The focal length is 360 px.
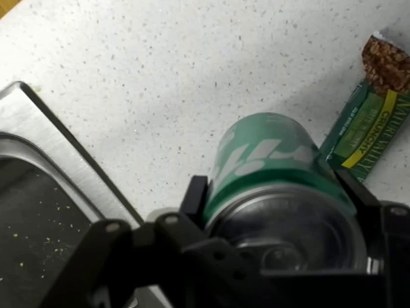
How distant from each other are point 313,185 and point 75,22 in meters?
0.23

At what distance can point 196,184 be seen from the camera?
0.498ft

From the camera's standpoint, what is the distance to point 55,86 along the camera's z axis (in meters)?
0.30

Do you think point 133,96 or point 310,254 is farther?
point 133,96

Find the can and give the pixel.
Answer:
(266,150)

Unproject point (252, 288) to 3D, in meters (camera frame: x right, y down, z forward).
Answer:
(0.011, 0.031, 0.083)

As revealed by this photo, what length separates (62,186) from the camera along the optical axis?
13.30 inches

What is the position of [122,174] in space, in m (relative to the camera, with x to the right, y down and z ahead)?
(-0.076, 0.019, 0.330)

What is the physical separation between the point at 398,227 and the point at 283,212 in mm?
37

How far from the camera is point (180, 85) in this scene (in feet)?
0.96

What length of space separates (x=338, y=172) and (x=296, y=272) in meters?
0.07

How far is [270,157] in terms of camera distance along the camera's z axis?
0.14m

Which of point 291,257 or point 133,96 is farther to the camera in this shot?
point 133,96

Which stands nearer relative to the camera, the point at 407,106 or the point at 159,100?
the point at 407,106

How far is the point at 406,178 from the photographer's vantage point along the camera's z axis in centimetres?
31.1

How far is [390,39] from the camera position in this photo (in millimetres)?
269

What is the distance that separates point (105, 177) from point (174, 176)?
0.215ft

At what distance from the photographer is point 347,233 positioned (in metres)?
0.13
